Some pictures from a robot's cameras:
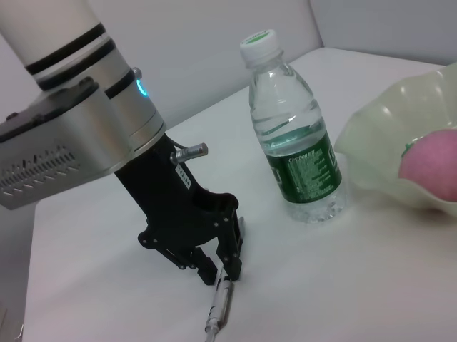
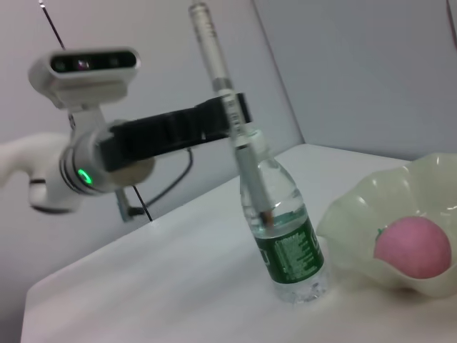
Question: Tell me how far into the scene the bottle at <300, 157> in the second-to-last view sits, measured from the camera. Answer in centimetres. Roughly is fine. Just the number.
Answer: 37

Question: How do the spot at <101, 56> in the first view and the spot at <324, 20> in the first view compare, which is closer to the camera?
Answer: spot at <101, 56> in the first view

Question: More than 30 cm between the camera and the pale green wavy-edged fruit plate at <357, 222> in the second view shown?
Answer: Yes.

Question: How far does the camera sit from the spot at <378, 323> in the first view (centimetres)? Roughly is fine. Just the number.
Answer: 30

